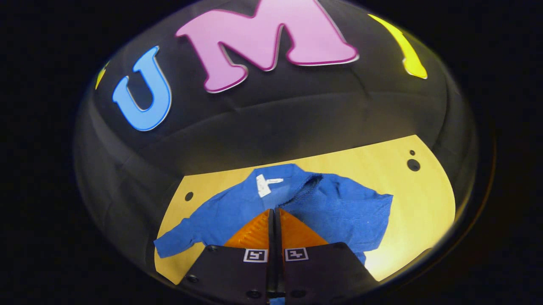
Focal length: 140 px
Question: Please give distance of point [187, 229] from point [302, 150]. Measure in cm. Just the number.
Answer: 52.5

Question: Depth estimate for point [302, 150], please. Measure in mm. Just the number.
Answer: 439

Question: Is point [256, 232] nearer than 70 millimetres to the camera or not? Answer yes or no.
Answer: No

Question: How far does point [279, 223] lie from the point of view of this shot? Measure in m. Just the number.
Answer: 0.109

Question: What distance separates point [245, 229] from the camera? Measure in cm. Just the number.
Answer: 9.6

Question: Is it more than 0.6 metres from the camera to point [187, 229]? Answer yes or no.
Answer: No

